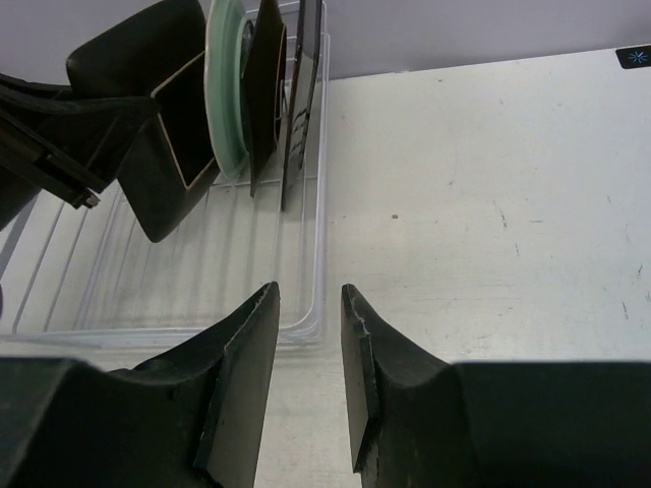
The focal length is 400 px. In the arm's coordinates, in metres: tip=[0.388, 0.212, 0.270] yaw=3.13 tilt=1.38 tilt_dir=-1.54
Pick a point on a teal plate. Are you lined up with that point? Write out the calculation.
Teal plate: pixel (227, 17)
Where the gripper would land if lowered straight down: (376, 392)
Error right in the image ≈ -0.099 m
Error up in the image ≈ 0.297 m
Image right, in the arm's axes = (cos(yaw), sin(yaw)) = (cos(3.13), sin(3.13)) = (-1.000, 0.012)
Image up, in the arm's axes = (-sin(yaw), cos(yaw)) = (-0.012, -1.000)
Move = error right × image right + error up × image up = -0.099 × (-1.000, 0.012) + 0.297 × (-0.012, -1.000) = (0.095, -0.298) m
New position = tip + move = (0.388, 0.212) + (0.095, -0.298) = (0.483, -0.086) m
Distance to move = √(0.095² + (-0.298)²) = 0.313 m
Lined up (within 0.02 m)? 0.313 ≥ 0.02, so no
